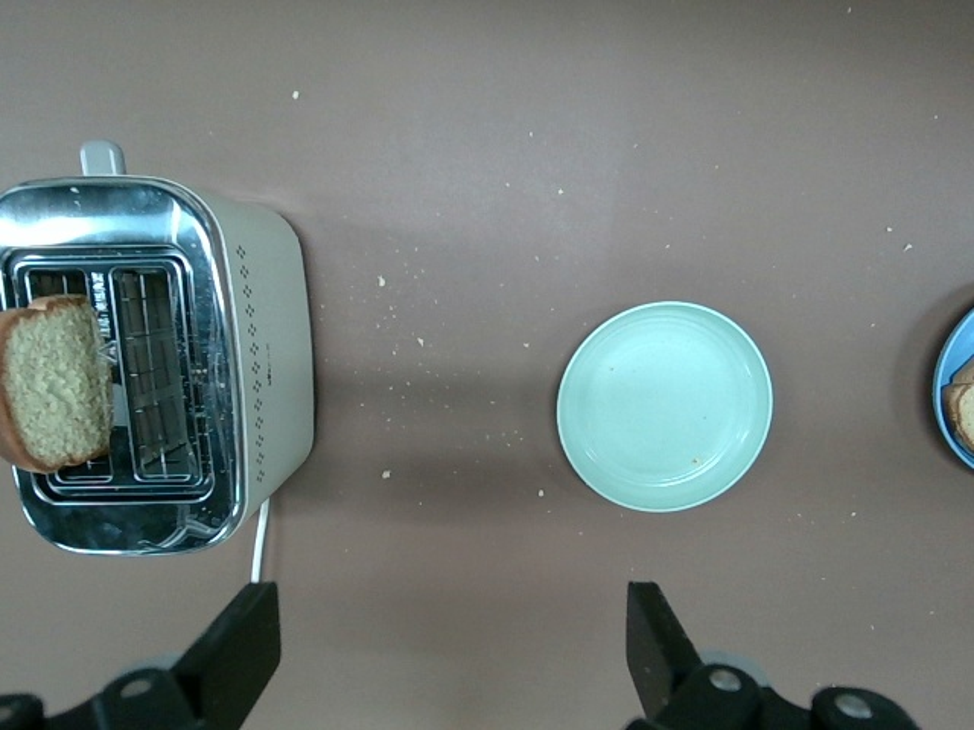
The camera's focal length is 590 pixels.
<question>With pixel x increasing to the right, is the image centre's x minus the toaster's x-coordinate negative or positive?</question>
<answer>positive</answer>
<question>Between saying the toaster is on the photo's right and saying it is on the photo's left, which is the mistake, the first or the second?</question>
<answer>the first</answer>
